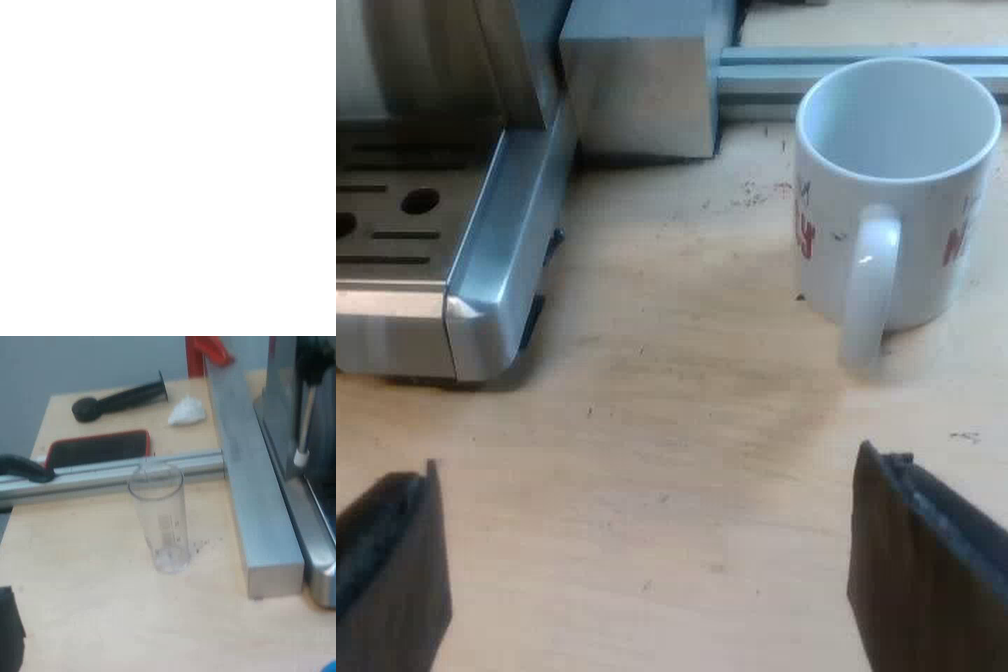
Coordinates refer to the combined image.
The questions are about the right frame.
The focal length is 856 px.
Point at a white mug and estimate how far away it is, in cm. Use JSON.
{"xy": [900, 166], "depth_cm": 41.7}
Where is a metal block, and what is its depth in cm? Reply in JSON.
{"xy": [639, 75], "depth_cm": 46.0}
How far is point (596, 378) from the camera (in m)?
0.410
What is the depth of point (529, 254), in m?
0.412
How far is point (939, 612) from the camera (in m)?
0.094
